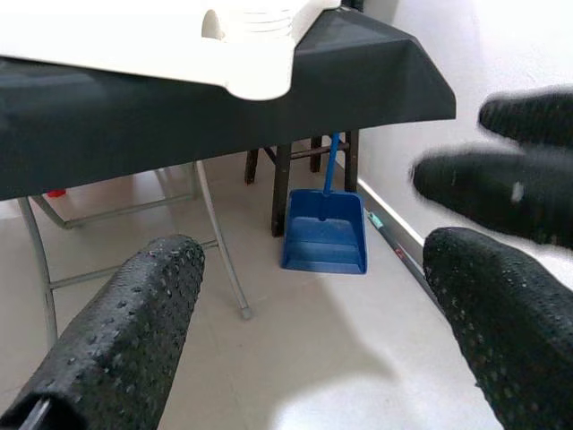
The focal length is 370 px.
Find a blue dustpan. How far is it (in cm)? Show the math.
Location: (335, 228)
Edge pixels: (323, 272), (329, 154)
Size in the image = sqrt((329 - 323)^2 + (272 - 154)^2) = 118 px
Actual size ≈ 34.6 cm
Depth = focal length * actual size / size in the image = 370 * 34.6 / 118 = 108.5 cm
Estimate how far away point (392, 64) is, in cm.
45.1
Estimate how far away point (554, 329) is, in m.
0.060
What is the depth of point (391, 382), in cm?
85.5
